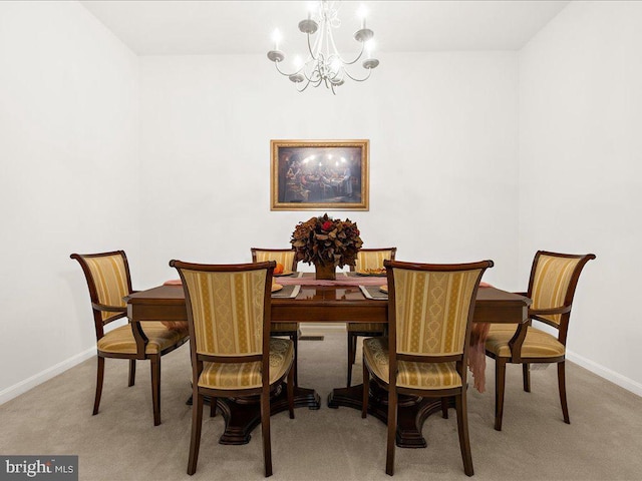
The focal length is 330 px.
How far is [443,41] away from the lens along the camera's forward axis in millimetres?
3697

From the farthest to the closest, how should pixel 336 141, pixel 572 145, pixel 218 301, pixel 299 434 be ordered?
pixel 336 141, pixel 572 145, pixel 299 434, pixel 218 301

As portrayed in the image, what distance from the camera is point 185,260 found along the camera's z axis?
13.1 ft

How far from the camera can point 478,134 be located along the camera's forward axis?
391 centimetres

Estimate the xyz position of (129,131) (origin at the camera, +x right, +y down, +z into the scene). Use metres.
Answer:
(-2.21, -1.26, 3.82)

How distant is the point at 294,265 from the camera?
291cm

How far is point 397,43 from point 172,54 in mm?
2676

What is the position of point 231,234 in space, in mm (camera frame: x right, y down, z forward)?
(-1093, -67, 4020)

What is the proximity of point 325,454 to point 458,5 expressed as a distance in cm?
382

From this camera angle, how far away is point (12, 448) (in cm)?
174

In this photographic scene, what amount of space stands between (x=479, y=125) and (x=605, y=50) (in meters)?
1.28

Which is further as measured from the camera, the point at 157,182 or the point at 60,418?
the point at 157,182

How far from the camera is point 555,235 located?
10.8ft

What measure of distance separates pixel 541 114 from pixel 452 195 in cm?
120

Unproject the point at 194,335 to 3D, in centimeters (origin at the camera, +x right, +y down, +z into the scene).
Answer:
(-58, 43, 151)

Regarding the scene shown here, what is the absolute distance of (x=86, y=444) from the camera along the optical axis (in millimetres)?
1780

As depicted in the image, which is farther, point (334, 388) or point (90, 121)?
point (90, 121)

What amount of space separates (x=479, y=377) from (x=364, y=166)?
2626 millimetres

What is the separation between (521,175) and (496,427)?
299cm

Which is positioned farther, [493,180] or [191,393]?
[493,180]

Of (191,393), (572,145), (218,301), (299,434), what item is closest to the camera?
(218,301)

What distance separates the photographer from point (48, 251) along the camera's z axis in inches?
106

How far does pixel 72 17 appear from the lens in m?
3.00
